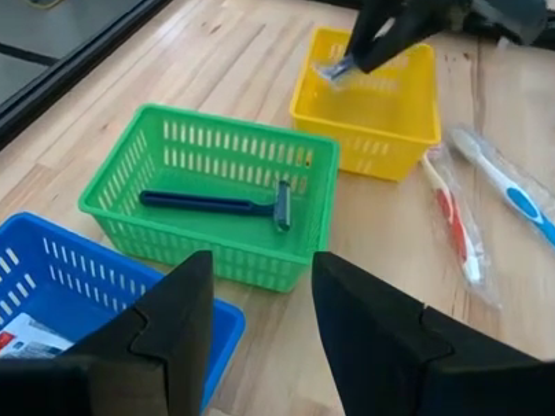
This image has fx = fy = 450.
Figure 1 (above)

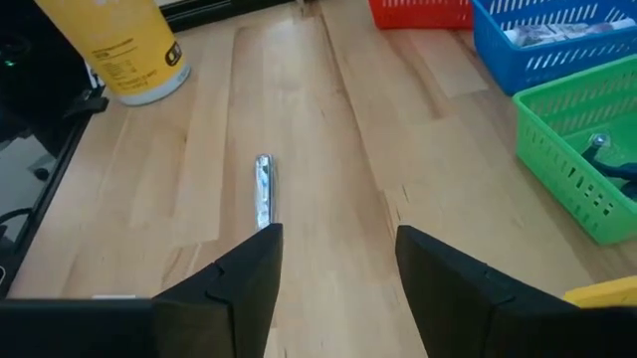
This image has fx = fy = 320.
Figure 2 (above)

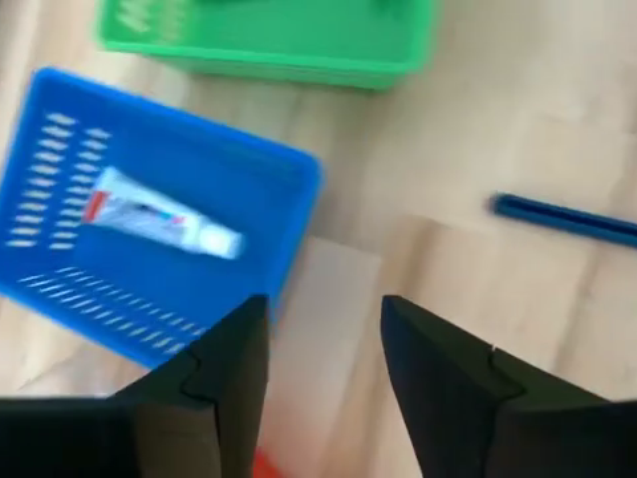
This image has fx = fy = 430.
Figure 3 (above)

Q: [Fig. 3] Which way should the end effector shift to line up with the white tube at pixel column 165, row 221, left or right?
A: left
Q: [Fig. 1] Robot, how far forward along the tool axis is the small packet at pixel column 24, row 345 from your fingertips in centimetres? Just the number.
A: 11.6
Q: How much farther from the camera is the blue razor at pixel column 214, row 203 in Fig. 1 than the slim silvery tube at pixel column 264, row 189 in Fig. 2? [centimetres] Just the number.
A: 5.3
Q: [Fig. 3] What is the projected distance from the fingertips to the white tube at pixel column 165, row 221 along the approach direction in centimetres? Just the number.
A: 12.6
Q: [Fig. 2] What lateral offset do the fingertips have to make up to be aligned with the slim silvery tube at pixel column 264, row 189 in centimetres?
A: left by 5.6
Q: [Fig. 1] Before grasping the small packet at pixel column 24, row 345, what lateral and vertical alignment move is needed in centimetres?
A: left by 12.8; down by 11.4
